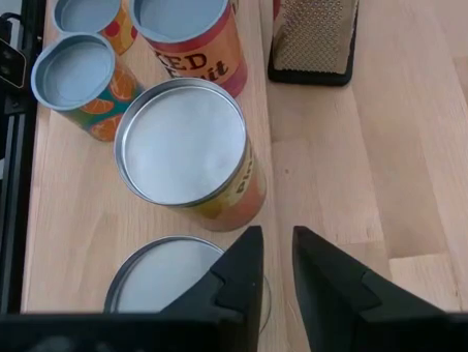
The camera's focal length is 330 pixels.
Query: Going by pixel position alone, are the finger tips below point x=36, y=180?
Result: Yep.
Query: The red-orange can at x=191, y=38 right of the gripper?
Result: Nope.
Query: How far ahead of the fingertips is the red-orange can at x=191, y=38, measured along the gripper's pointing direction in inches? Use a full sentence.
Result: Along the gripper's pointing direction, the red-orange can at x=191, y=38 lies ahead of the fingertips by 4.7 inches.
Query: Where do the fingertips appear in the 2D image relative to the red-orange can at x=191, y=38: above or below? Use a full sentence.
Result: The fingertips appear below the red-orange can at x=191, y=38 in the 2D image.
